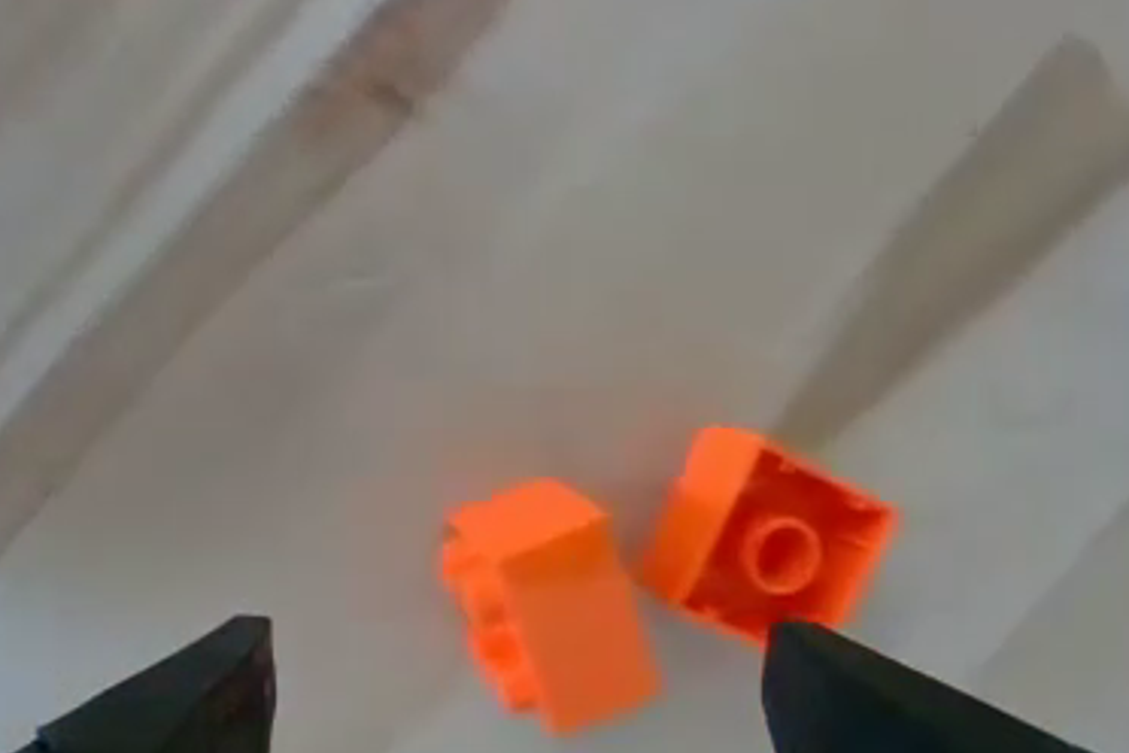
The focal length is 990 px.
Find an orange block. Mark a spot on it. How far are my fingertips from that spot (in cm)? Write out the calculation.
Where the fingertips would meet: pixel (542, 670), depth ≈ 11.0 cm
Orange block: pixel (535, 575), depth ≈ 14.7 cm
Forward = object depth - fingertip depth = 14.7 - 11.0 = 3.7 cm
Right of the fingertips ≈ 0.3 cm
Down from the fingertips ≈ -0.8 cm
Distance = √(forward² + right² + down²) = √(3.7² + 0.3² + (-0.8)²) = 3.8 cm
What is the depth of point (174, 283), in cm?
15.9
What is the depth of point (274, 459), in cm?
16.8
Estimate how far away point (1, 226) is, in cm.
15.1
